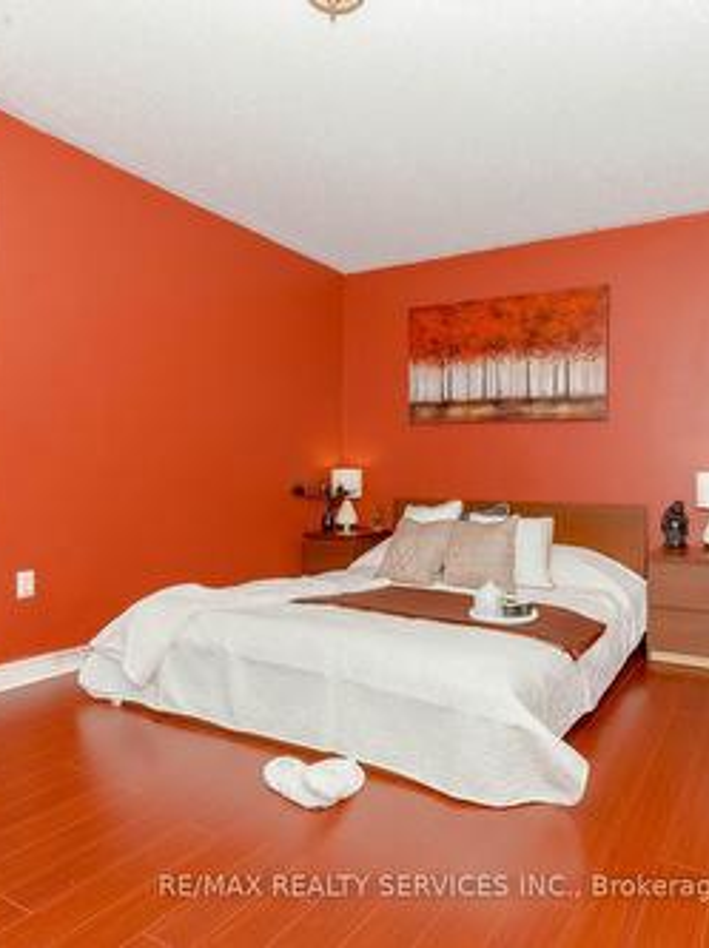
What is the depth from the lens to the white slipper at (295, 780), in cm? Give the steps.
Edges: (264, 764), (337, 802)
Physical span across the view ≈ 27.1 cm
Apparent span = sqrt((337 - 264)^2 + (802 - 764)^2) = 82 px
Focal length ≈ 650 px
Distance = focal length * physical span / apparent span = 650 * 27.1 / 82 = 214.8 cm
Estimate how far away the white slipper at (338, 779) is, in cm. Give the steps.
Edges: (304, 778), (365, 778)
Physical span across the view ≈ 20.0 cm
Apparent span = 365 - 304 = 61 px
Distance = focal length * physical span / apparent span = 650 * 20.0 / 61 = 213.1 cm
